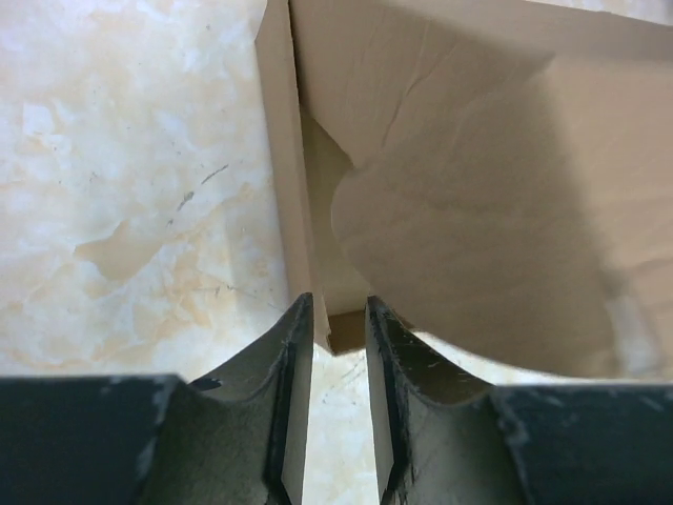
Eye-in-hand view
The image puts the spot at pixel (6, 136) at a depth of 206 millimeters.
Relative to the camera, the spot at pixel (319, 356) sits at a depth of 261 millimeters.
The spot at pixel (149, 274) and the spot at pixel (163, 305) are 19 millimeters apart.
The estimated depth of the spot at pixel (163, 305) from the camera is 229 millimeters.
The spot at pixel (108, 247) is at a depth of 220 millimeters.
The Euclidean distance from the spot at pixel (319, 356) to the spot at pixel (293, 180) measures 117 millimeters.
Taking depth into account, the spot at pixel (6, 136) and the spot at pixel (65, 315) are 95 millimeters apart.
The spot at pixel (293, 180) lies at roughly 203 millimeters from the camera.
